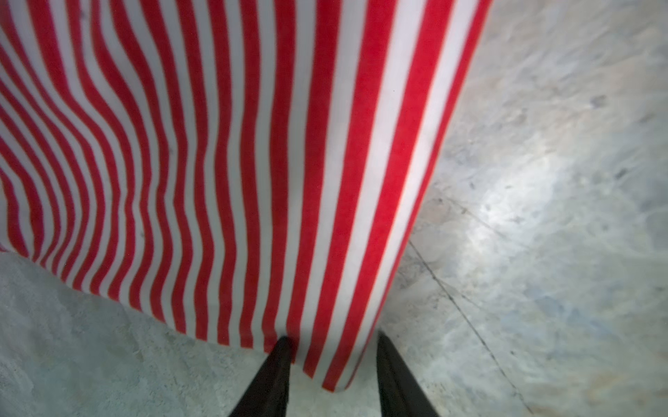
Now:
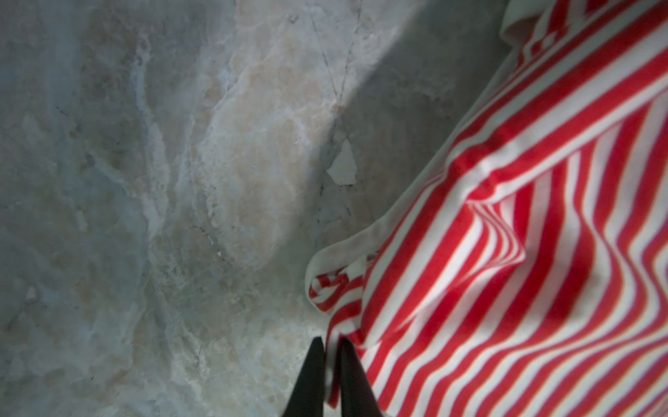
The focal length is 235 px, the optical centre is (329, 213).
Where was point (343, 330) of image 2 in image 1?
moved
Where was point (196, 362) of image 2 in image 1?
out of view
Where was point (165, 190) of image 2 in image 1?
out of view
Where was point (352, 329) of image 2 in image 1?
moved
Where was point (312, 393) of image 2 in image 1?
on the gripper
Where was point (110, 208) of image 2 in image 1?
out of view
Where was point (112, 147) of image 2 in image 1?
out of view
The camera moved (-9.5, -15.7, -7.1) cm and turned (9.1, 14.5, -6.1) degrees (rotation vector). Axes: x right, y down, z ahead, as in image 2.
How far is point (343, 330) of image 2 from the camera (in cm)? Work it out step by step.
In image 1: it moved, so can't triangulate
Estimated depth ≈ 8.7 cm
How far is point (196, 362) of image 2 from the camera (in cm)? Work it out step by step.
In image 1: out of view, so can't triangulate
Estimated depth ≈ 13.9 cm
